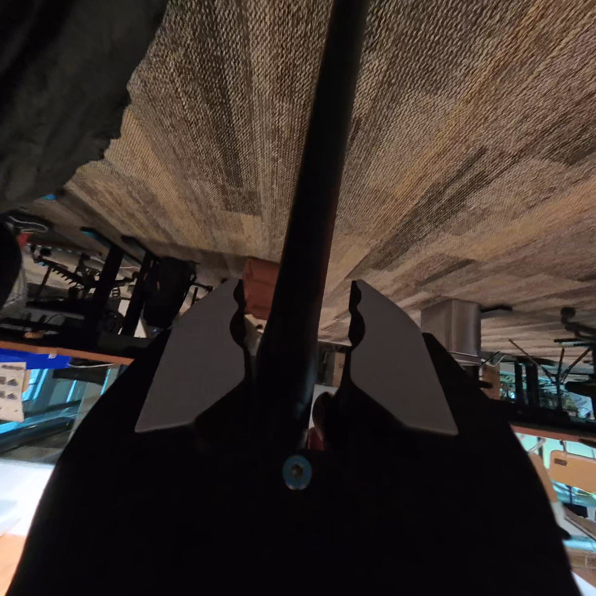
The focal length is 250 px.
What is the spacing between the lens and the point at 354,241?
1.098 metres

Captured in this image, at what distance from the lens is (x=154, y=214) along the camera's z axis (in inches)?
45.14

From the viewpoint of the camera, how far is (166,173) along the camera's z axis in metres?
0.855

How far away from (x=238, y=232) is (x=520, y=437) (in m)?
2.711

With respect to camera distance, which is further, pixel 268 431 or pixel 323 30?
pixel 323 30

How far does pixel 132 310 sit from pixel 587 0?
197.7cm

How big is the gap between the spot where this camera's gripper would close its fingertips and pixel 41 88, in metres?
0.290

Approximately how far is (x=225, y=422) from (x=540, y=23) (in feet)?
2.157

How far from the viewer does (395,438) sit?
6.3 centimetres

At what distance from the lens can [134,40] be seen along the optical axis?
0.880 ft

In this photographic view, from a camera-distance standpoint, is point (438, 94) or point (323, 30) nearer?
point (323, 30)

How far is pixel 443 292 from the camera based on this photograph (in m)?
1.532

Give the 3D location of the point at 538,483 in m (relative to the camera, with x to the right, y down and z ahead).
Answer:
(0.050, 0.039, 0.052)

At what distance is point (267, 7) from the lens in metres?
0.405

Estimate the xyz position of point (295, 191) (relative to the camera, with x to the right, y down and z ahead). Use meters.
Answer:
(-0.001, -0.073, 0.171)

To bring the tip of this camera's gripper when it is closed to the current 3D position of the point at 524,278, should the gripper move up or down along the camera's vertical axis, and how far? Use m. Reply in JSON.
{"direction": "up", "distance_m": 0.081}

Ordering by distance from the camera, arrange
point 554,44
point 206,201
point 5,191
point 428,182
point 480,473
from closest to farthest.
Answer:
1. point 480,473
2. point 5,191
3. point 554,44
4. point 428,182
5. point 206,201

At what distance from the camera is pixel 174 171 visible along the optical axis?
0.837 metres

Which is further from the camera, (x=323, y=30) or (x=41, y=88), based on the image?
(x=323, y=30)

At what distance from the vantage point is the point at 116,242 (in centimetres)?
156.9

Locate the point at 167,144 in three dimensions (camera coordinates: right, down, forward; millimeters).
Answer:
(-378, -445, 724)

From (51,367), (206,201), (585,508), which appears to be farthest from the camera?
(585,508)

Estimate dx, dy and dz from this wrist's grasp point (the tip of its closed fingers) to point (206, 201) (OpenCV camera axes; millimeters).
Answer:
(-358, -369, 835)

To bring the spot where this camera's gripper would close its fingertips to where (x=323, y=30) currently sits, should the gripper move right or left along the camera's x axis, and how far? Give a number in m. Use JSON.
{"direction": "right", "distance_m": 0.044}

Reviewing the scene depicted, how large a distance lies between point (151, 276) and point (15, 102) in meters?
1.570

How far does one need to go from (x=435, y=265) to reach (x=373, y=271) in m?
0.297

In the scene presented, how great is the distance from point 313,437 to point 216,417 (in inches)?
2.43
